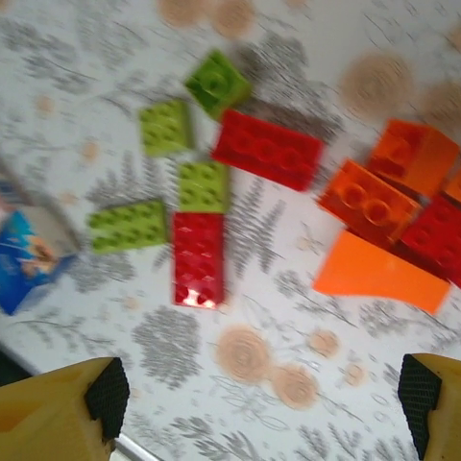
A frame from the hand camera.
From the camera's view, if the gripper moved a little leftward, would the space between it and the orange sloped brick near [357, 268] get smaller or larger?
Larger.
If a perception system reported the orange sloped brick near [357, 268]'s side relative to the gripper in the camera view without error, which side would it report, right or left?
Right.
